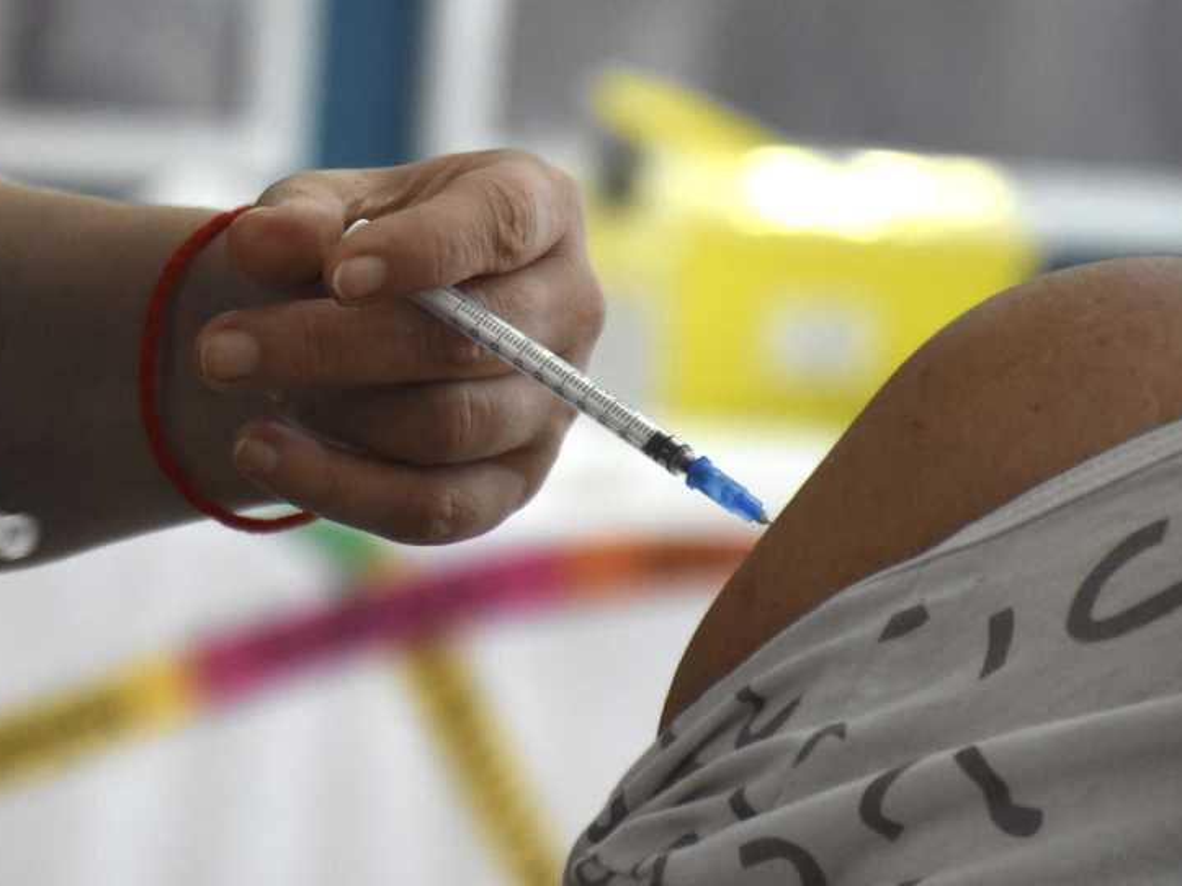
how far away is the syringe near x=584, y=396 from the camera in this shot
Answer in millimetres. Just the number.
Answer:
693
